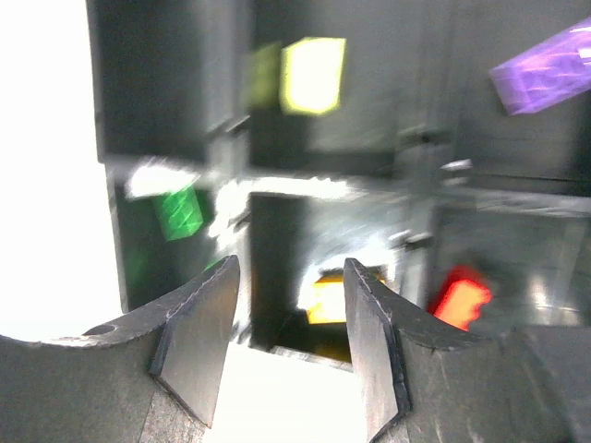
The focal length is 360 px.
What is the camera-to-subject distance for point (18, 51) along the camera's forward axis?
1.168 ft

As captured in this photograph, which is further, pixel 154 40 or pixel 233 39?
pixel 154 40

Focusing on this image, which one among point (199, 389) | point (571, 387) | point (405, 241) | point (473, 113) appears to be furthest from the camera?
point (473, 113)

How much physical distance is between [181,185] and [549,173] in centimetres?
25.0

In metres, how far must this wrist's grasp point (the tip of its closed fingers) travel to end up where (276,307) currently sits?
0.188

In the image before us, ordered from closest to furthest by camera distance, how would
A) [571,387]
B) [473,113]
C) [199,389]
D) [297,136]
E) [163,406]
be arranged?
[571,387] < [163,406] < [199,389] < [473,113] < [297,136]

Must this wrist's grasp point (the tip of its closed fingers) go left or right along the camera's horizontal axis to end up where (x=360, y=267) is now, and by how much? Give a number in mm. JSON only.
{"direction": "right", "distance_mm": 26}

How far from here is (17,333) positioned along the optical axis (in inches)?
19.69

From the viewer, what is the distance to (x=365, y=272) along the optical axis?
12.3 cm

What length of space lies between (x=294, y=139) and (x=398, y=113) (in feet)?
0.276

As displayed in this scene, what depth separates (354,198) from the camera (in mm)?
213

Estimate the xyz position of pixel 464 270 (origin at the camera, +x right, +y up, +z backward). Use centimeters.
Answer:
(12.6, -4.0, -28.3)

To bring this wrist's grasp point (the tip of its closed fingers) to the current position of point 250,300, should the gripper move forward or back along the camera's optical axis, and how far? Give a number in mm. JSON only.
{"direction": "forward", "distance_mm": 120}

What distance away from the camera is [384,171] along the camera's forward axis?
280mm

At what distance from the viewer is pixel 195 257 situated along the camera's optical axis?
36.7cm

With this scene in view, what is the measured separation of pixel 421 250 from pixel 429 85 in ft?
0.300

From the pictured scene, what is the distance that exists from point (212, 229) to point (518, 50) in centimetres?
28.1

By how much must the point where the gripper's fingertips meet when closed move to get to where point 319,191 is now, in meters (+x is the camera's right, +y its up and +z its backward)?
(0.015, 0.035, -0.069)

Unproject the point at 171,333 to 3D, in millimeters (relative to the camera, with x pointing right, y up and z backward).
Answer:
(-28, -24, -77)

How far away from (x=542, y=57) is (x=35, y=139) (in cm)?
46.3

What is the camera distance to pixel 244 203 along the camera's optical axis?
24.7 cm

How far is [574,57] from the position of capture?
0.207 meters

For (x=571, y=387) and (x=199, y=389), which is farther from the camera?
(x=199, y=389)

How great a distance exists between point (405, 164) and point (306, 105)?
10.4cm

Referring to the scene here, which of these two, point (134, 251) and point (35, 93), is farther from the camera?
point (35, 93)

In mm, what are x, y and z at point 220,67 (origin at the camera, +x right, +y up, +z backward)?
(-51, 93, -222)

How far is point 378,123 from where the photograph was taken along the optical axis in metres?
0.274
